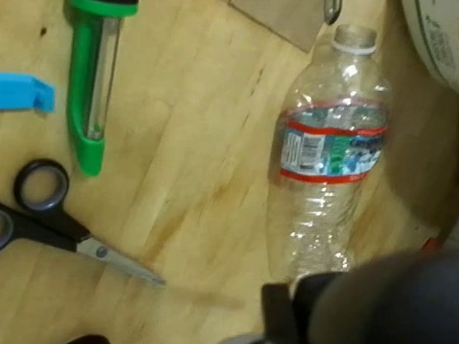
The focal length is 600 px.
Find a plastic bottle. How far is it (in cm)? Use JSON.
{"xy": [336, 103], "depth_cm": 37.7}
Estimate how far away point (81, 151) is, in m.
0.294
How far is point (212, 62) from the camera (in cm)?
34.3
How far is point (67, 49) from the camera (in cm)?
28.1
